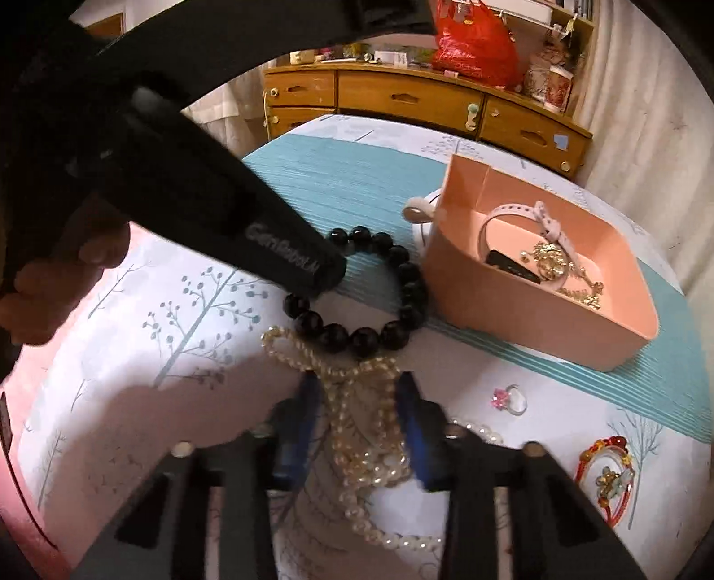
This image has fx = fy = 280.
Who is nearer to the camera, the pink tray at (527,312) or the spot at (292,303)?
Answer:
the pink tray at (527,312)
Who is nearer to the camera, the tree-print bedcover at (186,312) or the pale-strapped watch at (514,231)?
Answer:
the tree-print bedcover
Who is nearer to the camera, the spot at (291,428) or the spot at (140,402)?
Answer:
the spot at (291,428)
